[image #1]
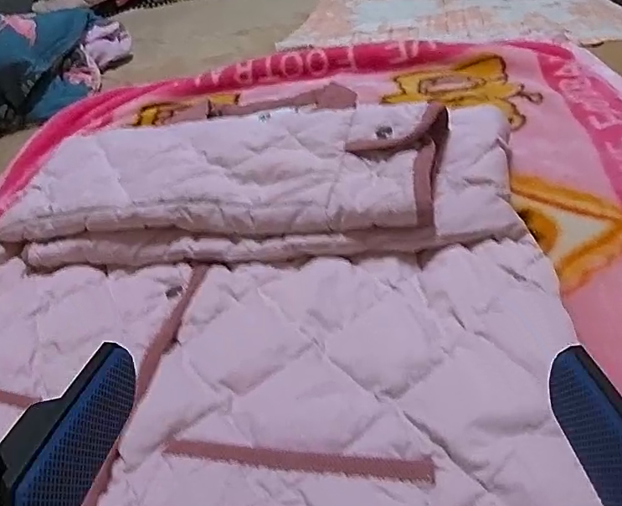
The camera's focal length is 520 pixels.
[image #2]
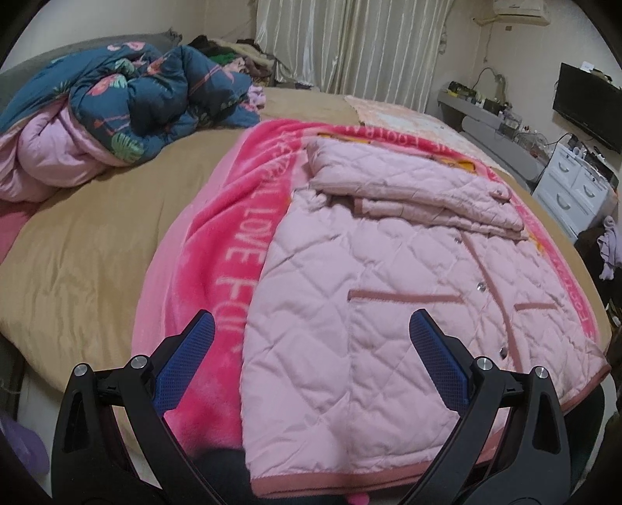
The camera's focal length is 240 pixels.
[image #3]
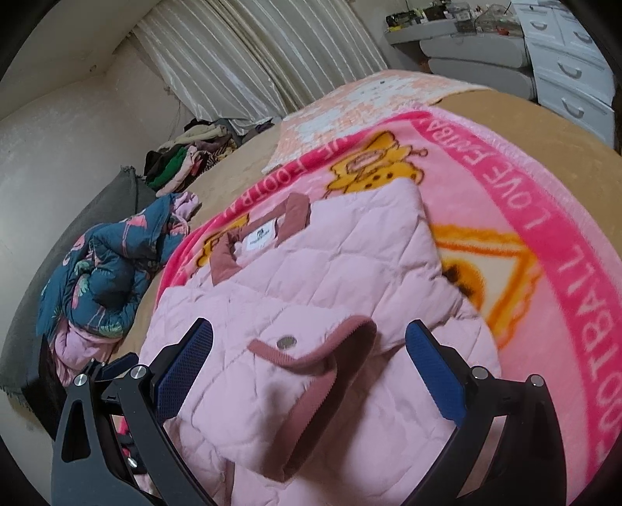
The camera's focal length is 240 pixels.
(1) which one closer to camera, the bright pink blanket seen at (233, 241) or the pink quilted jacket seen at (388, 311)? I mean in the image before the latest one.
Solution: the pink quilted jacket
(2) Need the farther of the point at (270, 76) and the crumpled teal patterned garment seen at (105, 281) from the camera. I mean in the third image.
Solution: the point at (270, 76)
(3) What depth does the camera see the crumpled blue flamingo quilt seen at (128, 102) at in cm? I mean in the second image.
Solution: 43.2 centimeters
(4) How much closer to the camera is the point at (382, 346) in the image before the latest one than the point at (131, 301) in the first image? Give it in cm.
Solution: 19.3 centimeters
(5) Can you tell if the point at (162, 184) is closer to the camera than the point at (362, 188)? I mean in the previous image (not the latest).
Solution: no
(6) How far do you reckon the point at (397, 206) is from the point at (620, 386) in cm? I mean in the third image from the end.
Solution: 19.5 centimeters
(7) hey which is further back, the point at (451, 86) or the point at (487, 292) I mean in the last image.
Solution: the point at (451, 86)
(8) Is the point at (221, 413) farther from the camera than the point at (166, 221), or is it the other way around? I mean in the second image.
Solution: the point at (166, 221)
